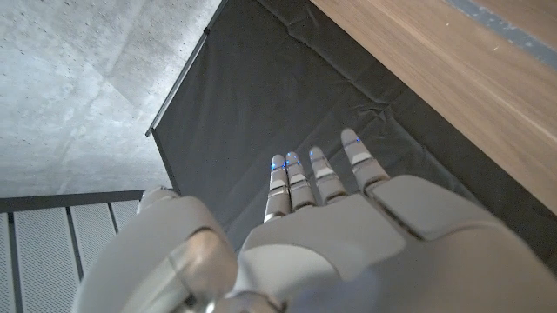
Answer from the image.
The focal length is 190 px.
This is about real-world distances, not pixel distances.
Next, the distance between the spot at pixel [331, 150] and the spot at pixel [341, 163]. about 4.3 cm
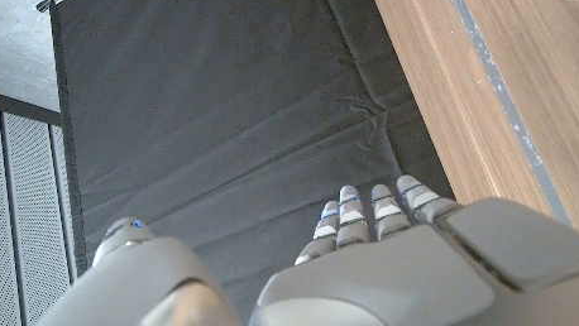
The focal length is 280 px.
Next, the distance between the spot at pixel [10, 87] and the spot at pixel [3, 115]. about 12.0 cm
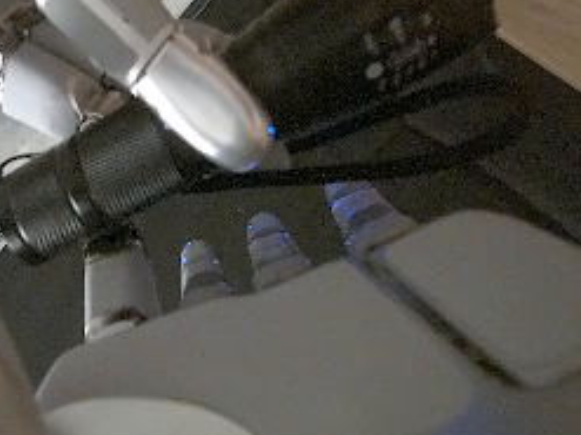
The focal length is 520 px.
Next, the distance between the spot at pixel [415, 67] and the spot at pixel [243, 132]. about 4.4 cm
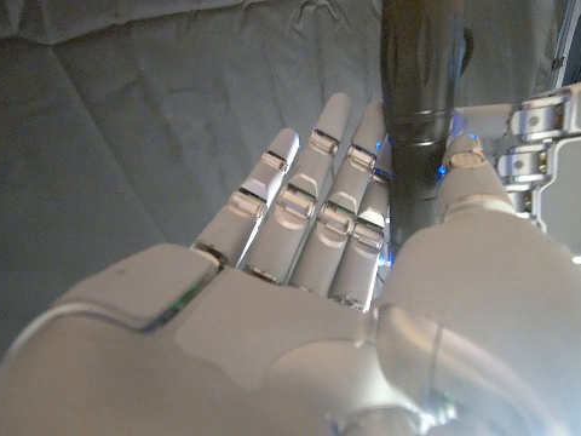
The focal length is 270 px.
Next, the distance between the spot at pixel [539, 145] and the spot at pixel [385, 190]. about 9.9 cm
